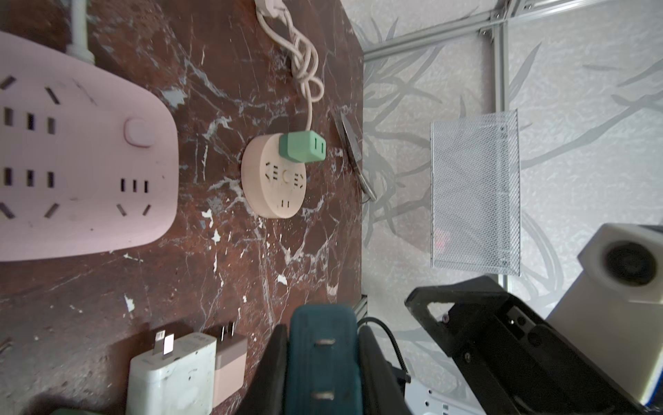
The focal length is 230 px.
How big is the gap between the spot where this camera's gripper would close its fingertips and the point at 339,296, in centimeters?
47.4

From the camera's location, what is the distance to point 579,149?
55.2cm

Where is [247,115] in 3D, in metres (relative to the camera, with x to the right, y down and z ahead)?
(-0.099, -0.102, 0.278)

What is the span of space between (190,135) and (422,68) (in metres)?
0.712

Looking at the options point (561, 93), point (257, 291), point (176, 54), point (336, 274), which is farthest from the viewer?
point (561, 93)

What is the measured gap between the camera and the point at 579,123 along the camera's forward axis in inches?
21.75

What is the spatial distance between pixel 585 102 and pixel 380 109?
1.602 ft

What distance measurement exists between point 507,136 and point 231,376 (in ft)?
2.202

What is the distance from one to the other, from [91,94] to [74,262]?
0.096 meters

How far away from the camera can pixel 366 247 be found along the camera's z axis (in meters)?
0.755

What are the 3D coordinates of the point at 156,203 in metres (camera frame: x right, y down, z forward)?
(-0.119, -0.002, 0.160)

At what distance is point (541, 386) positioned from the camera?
14.5 cm

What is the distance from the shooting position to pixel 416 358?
689 mm

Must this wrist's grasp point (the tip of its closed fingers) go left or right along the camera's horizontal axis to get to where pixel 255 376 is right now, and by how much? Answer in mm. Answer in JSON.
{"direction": "left", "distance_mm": 21}

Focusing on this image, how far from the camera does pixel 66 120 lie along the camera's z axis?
120 millimetres

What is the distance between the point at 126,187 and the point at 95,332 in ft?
0.309

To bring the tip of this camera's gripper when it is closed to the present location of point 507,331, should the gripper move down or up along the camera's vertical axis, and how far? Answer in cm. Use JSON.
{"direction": "down", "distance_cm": 3.6}

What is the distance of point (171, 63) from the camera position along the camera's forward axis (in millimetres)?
197

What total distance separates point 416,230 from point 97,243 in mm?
689

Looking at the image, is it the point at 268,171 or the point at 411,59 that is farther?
the point at 411,59

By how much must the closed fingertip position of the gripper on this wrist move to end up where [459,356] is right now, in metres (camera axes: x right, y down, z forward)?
(0.104, 0.060, 0.091)

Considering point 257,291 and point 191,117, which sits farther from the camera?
point 257,291

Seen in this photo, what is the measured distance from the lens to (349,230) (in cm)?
60.8

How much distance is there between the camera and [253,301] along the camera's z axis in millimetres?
287

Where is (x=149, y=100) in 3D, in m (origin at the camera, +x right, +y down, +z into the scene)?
(-0.121, -0.067, 0.156)

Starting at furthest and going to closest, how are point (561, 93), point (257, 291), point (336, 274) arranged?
point (561, 93), point (336, 274), point (257, 291)

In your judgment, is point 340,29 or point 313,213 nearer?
point 313,213
